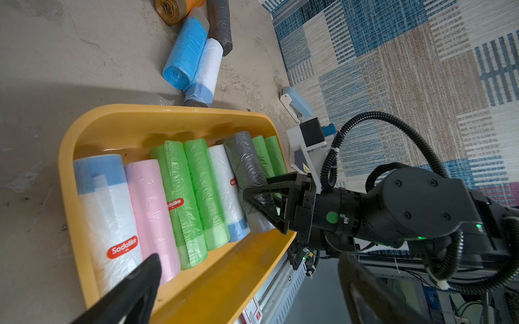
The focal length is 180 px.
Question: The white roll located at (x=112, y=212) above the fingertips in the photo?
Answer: Yes.

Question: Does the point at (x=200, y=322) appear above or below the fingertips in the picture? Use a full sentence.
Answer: The point at (x=200, y=322) appears below the fingertips in the picture.

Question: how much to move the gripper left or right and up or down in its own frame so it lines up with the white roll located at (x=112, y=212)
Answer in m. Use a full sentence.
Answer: The sideways and vertical offset from the gripper's axis to the white roll located at (x=112, y=212) is 0.128m to the left and 0.031m down.

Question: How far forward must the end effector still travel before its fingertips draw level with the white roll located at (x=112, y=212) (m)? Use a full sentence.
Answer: The axial distance from the jaws to the white roll located at (x=112, y=212) is 0.066m.

